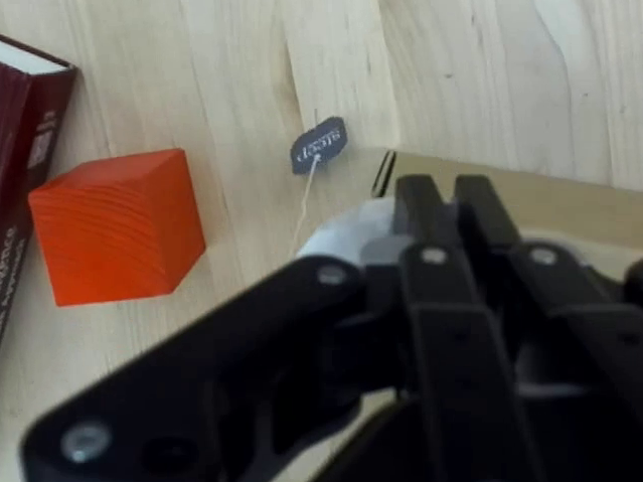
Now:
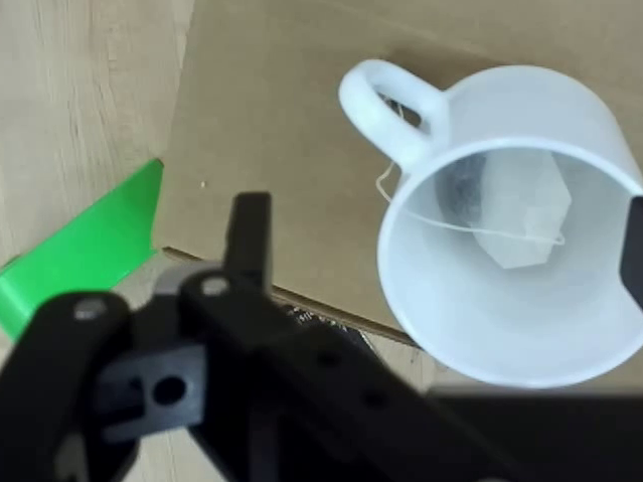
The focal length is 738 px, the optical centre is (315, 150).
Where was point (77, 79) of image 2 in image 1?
hidden
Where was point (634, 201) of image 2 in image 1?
on the gripper
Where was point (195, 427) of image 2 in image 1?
on the gripper
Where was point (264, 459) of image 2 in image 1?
on the gripper
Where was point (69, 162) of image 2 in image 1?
out of view
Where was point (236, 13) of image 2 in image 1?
hidden
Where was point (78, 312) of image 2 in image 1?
on the gripper
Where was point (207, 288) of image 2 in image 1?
on the gripper
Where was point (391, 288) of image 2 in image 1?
out of view
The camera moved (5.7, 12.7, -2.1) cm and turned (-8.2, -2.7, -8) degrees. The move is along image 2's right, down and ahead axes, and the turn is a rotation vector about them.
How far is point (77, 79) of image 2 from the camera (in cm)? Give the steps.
Match in image 1: hidden, so can't triangulate
Estimated depth ≈ 41.9 cm
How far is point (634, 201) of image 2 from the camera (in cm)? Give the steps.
Match in image 1: it moves with the camera, so can't triangulate
Estimated depth ≈ 15.8 cm
